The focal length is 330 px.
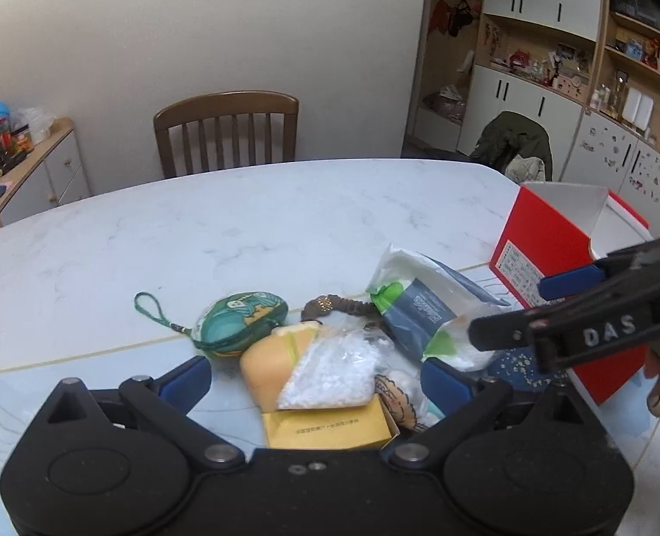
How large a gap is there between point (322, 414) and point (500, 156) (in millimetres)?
1655

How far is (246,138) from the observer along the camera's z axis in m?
0.991

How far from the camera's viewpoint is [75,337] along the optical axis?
0.722 feet

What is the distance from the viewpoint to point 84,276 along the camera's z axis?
0.906 ft

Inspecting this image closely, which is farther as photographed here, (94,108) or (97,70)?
(94,108)

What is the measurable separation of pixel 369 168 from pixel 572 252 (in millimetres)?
354

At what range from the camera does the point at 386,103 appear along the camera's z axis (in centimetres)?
119.1

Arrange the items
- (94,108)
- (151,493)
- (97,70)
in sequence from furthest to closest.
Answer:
(94,108), (97,70), (151,493)

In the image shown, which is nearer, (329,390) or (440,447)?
(440,447)

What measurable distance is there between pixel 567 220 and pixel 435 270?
14.9 centimetres

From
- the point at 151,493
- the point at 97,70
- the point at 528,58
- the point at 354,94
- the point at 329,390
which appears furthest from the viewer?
the point at 528,58

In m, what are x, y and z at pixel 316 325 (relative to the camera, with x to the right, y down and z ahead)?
(-0.008, 0.037, 0.206)

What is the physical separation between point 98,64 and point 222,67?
422mm

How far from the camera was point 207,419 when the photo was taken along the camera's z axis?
0.623 ft

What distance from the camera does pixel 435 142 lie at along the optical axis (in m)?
2.723

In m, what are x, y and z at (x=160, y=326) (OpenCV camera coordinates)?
(-0.143, 0.048, 0.244)

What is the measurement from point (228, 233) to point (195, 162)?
2.486 feet

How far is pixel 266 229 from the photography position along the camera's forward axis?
359mm

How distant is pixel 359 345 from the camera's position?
18.1 cm

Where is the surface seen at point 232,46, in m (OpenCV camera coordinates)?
(-0.306, -0.721, 0.834)

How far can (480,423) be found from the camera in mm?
71

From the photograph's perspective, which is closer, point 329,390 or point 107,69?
point 329,390

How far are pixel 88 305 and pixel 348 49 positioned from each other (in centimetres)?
114.9
